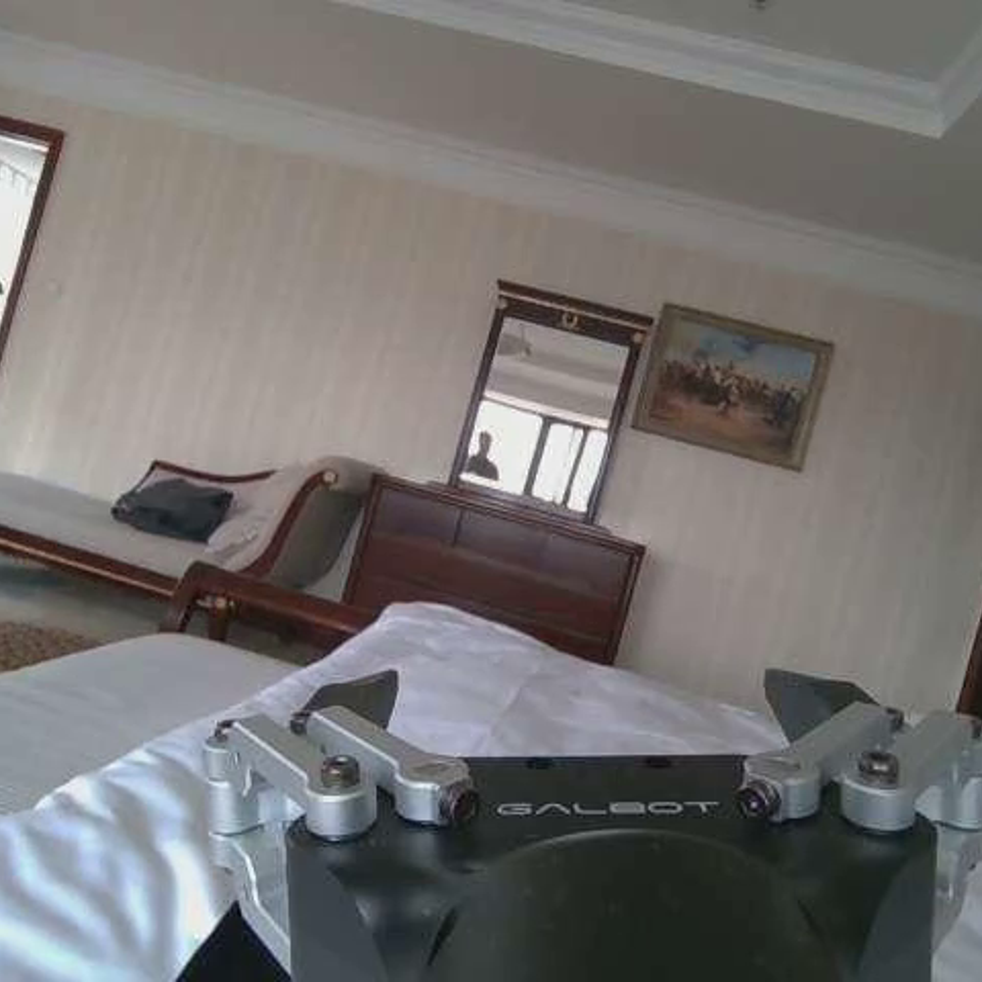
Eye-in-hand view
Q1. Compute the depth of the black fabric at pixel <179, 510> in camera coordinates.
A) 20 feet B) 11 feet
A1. B

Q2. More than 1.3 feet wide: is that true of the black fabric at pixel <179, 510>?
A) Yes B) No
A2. B

